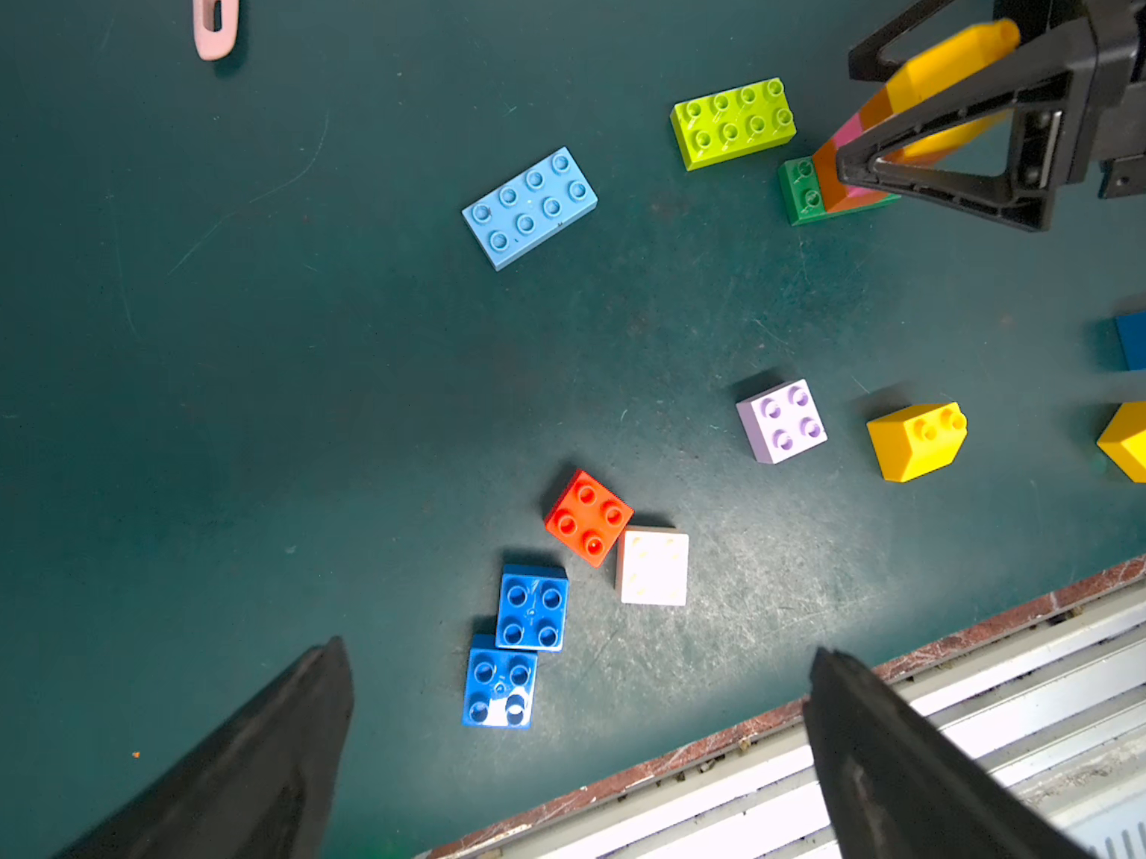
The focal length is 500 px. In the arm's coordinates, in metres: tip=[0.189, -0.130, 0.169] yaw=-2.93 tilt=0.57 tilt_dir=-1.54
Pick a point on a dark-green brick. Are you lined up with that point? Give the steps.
Dark-green brick: at (801, 189)
Where the gripper would land: (545, 538)
Gap right in the picture ≈ 0.135 m
Gap up in the picture ≈ 0.168 m
Picture right, in the arm's axes = (cos(yaw), sin(yaw)) = (cos(-2.93), sin(-2.93)) = (-0.978, -0.210)
Picture up, in the arm's axes = (-sin(yaw), cos(yaw)) = (0.210, -0.978)
Move = gap right × picture right + gap up × picture up = 0.135 × (-0.978, -0.210) + 0.168 × (0.210, -0.978) = (-0.097, -0.193) m
Goal = tip + move = (0.189, -0.130) + (-0.097, -0.193) = (0.092, -0.323) m
Distance to move = √((-0.097)² + (-0.193)²) = 0.216 m
Lined up (within 0.02 m)? 0.216 ≥ 0.02, so no
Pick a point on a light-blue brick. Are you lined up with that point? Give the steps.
Light-blue brick: at (529, 207)
Where the gripper would land: (545, 538)
Gap right in the picture ≈ -0.009 m
Gap up in the picture ≈ 0.155 m
Picture right, in the arm's axes = (cos(yaw), sin(yaw)) = (cos(-2.93), sin(-2.93)) = (-0.978, -0.210)
Picture up, in the arm's axes = (-sin(yaw), cos(yaw)) = (0.210, -0.978)
Move = gap right × picture right + gap up × picture up = -0.009 × (-0.978, -0.210) + 0.155 × (0.210, -0.978) = (0.041, -0.150) m
Goal = tip + move = (0.189, -0.130) + (0.041, -0.150) = (0.230, -0.280) m
Distance to move = √(0.041² + (-0.150)²) = 0.156 m
Lined up (within 0.02 m)? 0.156 ≥ 0.02, so no
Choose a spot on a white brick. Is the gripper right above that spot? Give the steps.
White brick: at (652, 567)
Where the gripper would land: (545, 538)
Gap right in the picture ≈ 0.050 m
Gap up in the picture ≈ -0.012 m
Picture right, in the arm's axes = (cos(yaw), sin(yaw)) = (cos(-2.93), sin(-2.93)) = (-0.978, -0.210)
Picture up, in the arm's axes = (-sin(yaw), cos(yaw)) = (0.210, -0.978)
Move = gap right × picture right + gap up × picture up = 0.050 × (-0.978, -0.210) + (-0.012) × (0.210, -0.978) = (-0.051, 0.001) m
Goal = tip + move = (0.189, -0.130) + (-0.051, 0.001) = (0.138, -0.129) m
Distance to move = √((-0.051)² + 0.001²) = 0.051 m
Lined up (within 0.02 m)? 0.051 ≥ 0.02, so no
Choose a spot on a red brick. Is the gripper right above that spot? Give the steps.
Red brick: at (589, 518)
Where the gripper would land: (545, 538)
Gap right in the picture ≈ 0.020 m
Gap up in the picture ≈ 0.010 m
Picture right, in the arm's axes = (cos(yaw), sin(yaw)) = (cos(-2.93), sin(-2.93)) = (-0.978, -0.210)
Picture up, in the arm's axes = (-sin(yaw), cos(yaw)) = (0.210, -0.978)
Move = gap right × picture right + gap up × picture up = 0.020 × (-0.978, -0.210) + 0.010 × (0.210, -0.978) = (-0.017, -0.014) m
Goal = tip + move = (0.189, -0.130) + (-0.017, -0.014) = (0.172, -0.144) m
Distance to move = √((-0.017)² + (-0.014)²) = 0.022 m
Lined up (within 0.02 m)? 0.022 ≥ 0.02, so no
